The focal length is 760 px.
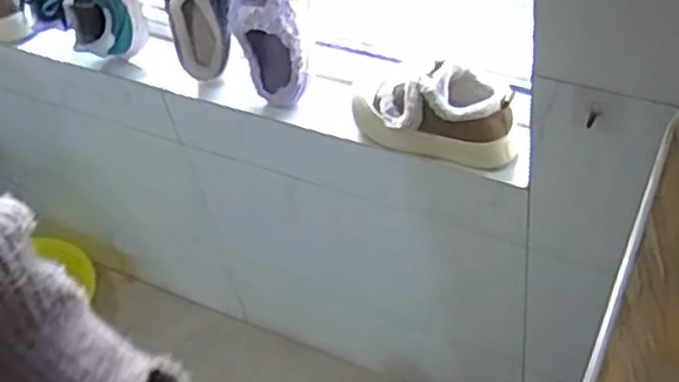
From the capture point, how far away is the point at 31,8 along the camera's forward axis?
1.24 m

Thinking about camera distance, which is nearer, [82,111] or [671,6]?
[671,6]

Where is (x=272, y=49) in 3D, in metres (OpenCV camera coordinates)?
(-0.093, -0.200, 1.078)

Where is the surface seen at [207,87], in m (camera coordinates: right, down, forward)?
(-0.198, -0.159, 1.182)

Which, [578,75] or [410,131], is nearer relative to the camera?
[578,75]

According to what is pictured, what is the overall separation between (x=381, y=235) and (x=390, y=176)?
19.3 cm

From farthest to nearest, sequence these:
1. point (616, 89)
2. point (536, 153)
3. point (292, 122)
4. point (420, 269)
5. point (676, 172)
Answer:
point (420, 269) → point (292, 122) → point (536, 153) → point (616, 89) → point (676, 172)

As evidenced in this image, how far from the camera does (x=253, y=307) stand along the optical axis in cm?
159.8

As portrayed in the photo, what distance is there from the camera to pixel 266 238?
143.1cm

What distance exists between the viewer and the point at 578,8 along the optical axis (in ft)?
2.46

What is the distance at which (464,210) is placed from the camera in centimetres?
105.4

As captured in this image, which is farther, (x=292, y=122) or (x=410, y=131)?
(x=292, y=122)

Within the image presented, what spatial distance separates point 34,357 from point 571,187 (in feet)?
2.33

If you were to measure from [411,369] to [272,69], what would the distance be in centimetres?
67.9

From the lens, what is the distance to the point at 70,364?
1.085ft

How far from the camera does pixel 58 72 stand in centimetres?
131.4

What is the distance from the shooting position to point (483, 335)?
1280 millimetres

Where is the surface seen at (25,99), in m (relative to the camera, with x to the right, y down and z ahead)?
(-0.543, -0.164, 1.399)

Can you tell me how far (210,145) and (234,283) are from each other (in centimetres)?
41.9

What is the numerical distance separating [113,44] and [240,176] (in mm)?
291

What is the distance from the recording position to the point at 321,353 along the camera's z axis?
1.59 metres

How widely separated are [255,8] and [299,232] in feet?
1.58

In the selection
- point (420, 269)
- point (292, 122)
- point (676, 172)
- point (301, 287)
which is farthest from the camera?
point (301, 287)
